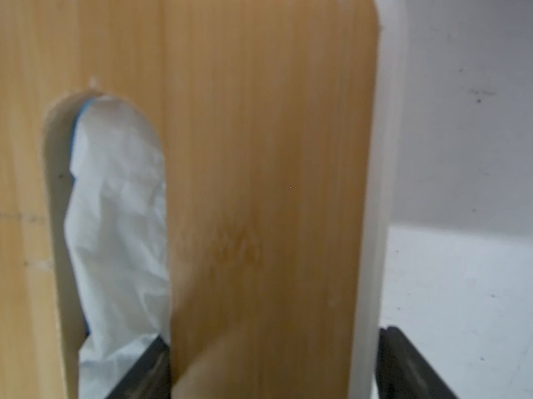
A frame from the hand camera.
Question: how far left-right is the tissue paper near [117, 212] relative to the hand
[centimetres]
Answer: 3.8 cm to the left, approximately.

